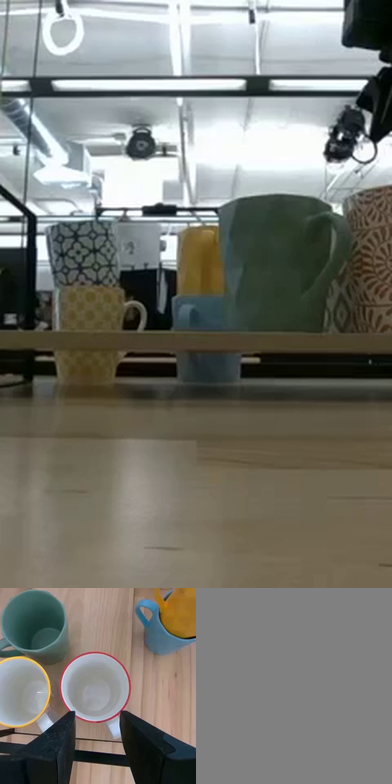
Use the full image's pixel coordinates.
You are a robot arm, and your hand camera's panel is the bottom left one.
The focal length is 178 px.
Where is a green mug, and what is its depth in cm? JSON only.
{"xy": [32, 623], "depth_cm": 30.7}
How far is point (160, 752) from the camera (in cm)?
6.2
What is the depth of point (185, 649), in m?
0.36
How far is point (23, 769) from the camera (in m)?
0.04
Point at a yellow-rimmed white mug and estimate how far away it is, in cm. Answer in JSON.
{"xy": [16, 691], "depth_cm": 27.6}
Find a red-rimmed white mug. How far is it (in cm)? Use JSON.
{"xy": [95, 686], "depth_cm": 31.9}
